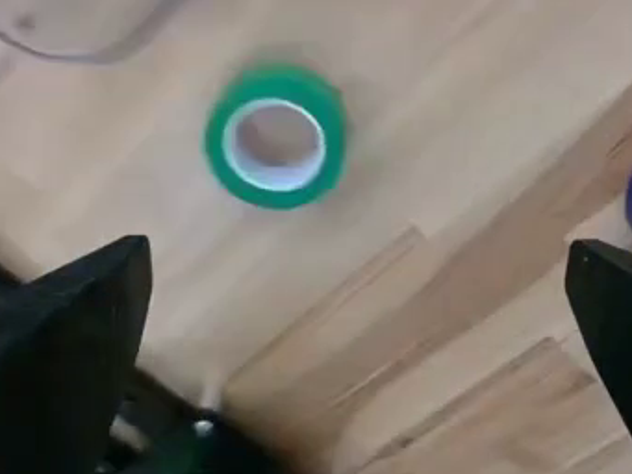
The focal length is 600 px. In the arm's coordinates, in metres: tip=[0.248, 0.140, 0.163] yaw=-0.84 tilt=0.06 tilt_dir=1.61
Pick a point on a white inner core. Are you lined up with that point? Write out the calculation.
White inner core: at (275, 176)
Spot straight below the gripper: (346, 99)
Error right in the picture ≈ -0.030 m
Error up in the picture ≈ -0.031 m
Picture right, in the arm's axes = (cos(yaw), sin(yaw)) = (cos(-0.84), sin(-0.84)) = (0.667, -0.745)
Picture up, in the arm's axes = (-sin(yaw), cos(yaw)) = (0.745, 0.667)
Move = error right × picture right + error up × picture up = -0.030 × (0.667, -0.745) + (-0.031) × (0.745, 0.667) = (-0.043, 0.002) m
New position = tip + move = (0.248, 0.140) + (-0.043, 0.002) = (0.205, 0.142) m
Distance to move = √((-0.043)² + 0.002²) = 0.043 m
Lined up (within 0.02 m)? 0.043 ≥ 0.02, so no
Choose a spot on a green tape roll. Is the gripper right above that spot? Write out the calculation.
Green tape roll: at (275, 86)
Spot straight below the gripper: (346, 99)
Error right in the picture ≈ -0.030 m
Error up in the picture ≈ 0.009 m
Picture right, in the arm's axes = (cos(yaw), sin(yaw)) = (cos(-0.84), sin(-0.84)) = (0.667, -0.745)
Picture up, in the arm's axes = (-sin(yaw), cos(yaw)) = (0.745, 0.667)
Move = error right × picture right + error up × picture up = -0.030 × (0.667, -0.745) + 0.009 × (0.745, 0.667) = (-0.013, 0.028) m
New position = tip + move = (0.248, 0.140) + (-0.013, 0.028) = (0.235, 0.168) m
Distance to move = √((-0.013)² + 0.028²) = 0.031 m
Lined up (within 0.02 m)? 0.031 ≥ 0.02, so no
